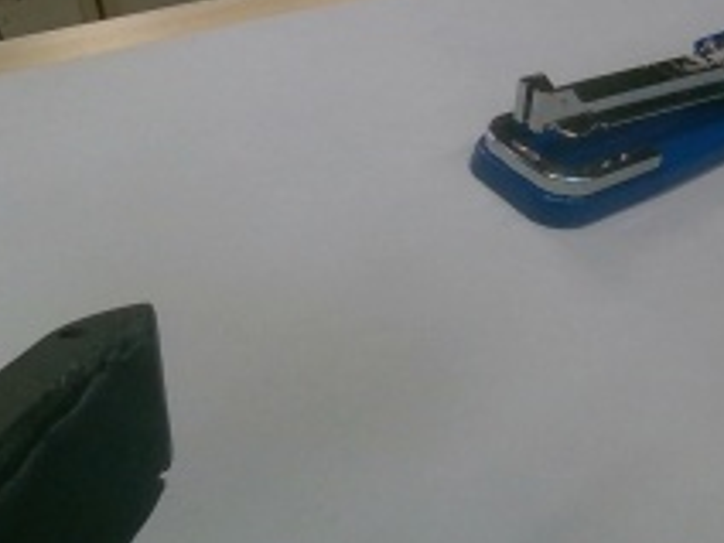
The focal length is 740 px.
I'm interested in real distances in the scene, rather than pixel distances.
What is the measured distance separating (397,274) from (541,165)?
65 mm

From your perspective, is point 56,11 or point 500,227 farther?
point 56,11

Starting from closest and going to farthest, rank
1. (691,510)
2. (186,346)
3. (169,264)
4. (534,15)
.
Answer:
1. (691,510)
2. (186,346)
3. (169,264)
4. (534,15)

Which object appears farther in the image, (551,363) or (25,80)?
(25,80)

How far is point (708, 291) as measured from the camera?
0.22 m

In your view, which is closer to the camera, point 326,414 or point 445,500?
point 445,500

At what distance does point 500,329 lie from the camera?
215 millimetres

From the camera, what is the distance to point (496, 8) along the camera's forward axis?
405 mm

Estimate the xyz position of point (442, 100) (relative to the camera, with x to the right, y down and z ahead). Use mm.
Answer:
(36, -74, 324)

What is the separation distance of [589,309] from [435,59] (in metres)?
0.18

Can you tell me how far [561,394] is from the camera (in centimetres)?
19.5

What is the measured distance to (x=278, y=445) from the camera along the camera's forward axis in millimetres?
188

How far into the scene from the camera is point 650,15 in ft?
1.30

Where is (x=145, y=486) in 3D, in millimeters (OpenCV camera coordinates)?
(-25, 25, 87)

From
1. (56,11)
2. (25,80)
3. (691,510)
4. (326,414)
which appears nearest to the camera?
(691,510)

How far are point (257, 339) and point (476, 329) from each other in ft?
0.21

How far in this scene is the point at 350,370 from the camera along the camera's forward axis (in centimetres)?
20.6

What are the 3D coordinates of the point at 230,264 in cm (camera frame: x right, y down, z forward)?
(-4.2, -0.2, 24.3)

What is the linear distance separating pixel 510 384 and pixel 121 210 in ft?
0.50

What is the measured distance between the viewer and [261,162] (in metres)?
0.29

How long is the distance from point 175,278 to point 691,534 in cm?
16.4

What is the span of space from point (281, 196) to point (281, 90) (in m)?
0.08

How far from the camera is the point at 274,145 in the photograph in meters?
0.30
